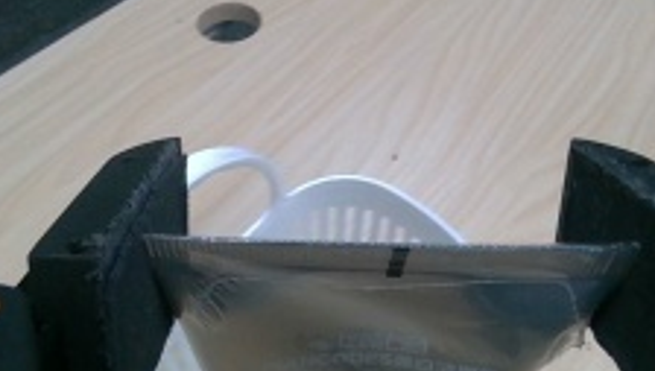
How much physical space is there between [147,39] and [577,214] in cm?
42.7

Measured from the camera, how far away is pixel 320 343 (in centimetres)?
8.1

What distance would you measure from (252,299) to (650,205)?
0.051 meters

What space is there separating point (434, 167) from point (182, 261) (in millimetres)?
339

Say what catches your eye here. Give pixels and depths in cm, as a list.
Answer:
- pouch (366,366): 8.4 cm
- basket (361,194): 27.2 cm

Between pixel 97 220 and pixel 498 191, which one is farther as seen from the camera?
pixel 498 191

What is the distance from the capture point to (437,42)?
476 mm

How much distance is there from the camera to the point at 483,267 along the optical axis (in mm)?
72

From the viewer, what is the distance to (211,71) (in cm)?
45.3

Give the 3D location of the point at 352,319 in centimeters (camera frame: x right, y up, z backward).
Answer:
(0.3, -1.6, -7.8)

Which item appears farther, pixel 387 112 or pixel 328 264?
pixel 387 112

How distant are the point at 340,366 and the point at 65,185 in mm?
345

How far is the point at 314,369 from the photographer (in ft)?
0.280

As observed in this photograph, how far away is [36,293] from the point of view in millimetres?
68

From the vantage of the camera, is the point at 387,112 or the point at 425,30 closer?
the point at 387,112

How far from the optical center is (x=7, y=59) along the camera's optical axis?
1.413 m

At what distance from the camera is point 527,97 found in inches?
17.45

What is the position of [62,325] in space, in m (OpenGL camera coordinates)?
(-0.029, -0.015, -0.069)
